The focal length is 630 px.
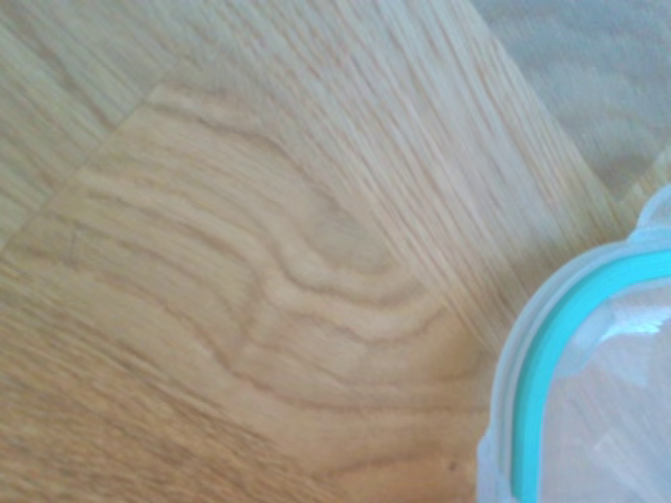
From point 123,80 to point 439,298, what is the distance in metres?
0.085

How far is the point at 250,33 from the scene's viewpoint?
12.1 centimetres

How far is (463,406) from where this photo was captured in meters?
0.163

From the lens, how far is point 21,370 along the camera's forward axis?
0.122m

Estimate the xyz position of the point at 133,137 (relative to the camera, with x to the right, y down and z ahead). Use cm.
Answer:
(-4.0, -2.2, 11.9)

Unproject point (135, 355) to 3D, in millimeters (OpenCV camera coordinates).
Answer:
(-43, 21, 129)

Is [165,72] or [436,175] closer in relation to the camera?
[165,72]

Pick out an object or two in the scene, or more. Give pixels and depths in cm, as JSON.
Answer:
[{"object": "lid", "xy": [587, 389], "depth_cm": 17.2}]

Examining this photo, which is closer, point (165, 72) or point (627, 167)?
point (165, 72)

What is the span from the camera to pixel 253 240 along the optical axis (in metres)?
0.132

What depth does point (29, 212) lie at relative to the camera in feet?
0.380

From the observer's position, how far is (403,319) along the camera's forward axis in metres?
0.150

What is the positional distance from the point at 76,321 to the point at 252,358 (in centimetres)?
3.7

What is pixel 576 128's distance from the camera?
0.154 metres

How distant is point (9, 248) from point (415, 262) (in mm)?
84

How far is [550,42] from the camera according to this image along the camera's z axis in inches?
5.72

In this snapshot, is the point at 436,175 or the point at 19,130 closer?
the point at 19,130

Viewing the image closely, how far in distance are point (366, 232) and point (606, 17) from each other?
3.01 inches
